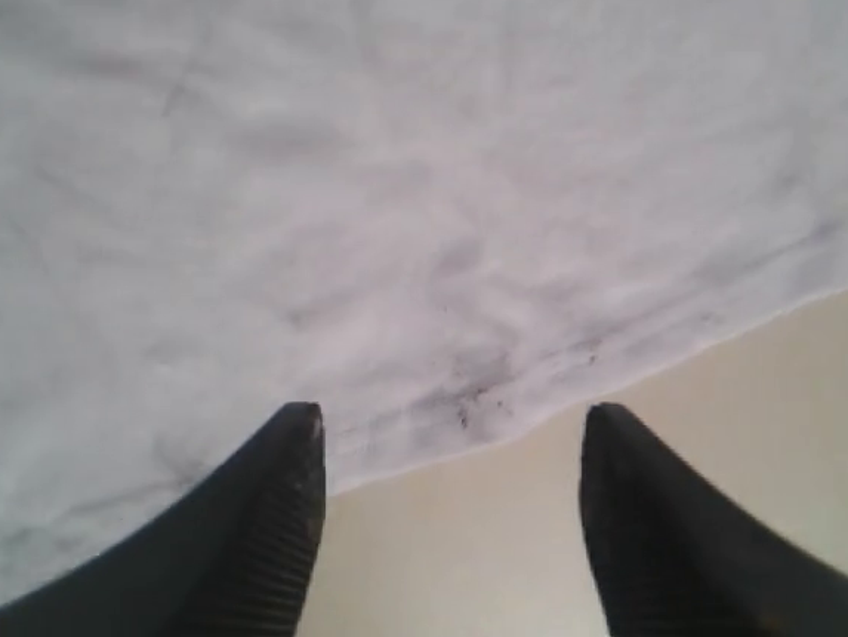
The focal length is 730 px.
the hem seen at <573, 366> left/right of gripper: Right
forward end effector travel left to the hem seen at <573, 366>: 12.9 cm
